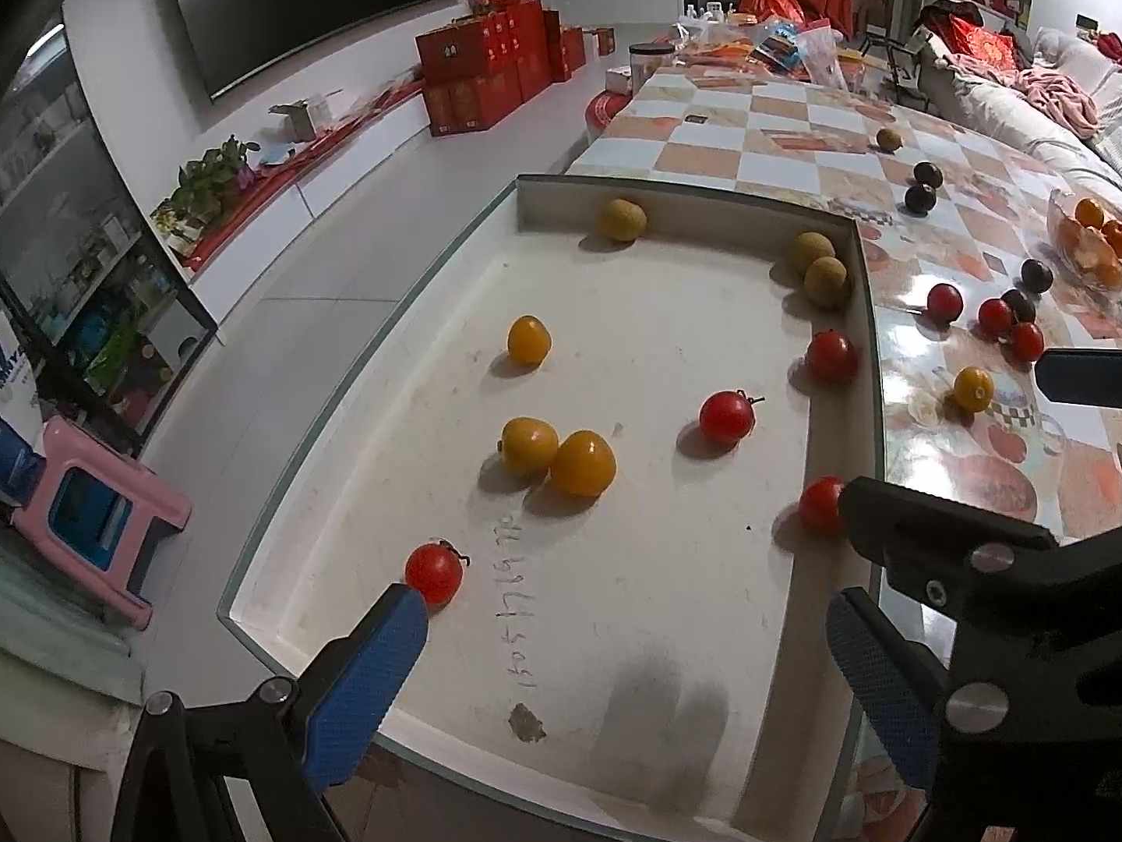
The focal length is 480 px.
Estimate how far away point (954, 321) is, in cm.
22.5
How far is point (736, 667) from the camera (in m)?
0.138
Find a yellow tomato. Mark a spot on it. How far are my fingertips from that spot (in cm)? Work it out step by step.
Where the fingertips would meet: pixel (623, 576), depth ~ 13.1 cm
Yellow tomato: pixel (582, 471), depth ~ 16.1 cm
Ahead = object depth - fingertip depth = 16.1 - 13.1 = 3.0 cm
Right of the fingertips ~ -1.4 cm
Down from the fingertips ~ -2.8 cm
Straight-line distance = sqrt(ahead**2 + right**2 + down**2) = sqrt(3.0**2 + (-1.4)**2 + (-2.8)**2) = 4.3 cm
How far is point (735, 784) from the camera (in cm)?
11.8
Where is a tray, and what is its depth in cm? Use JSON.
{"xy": [626, 672], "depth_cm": 14.0}
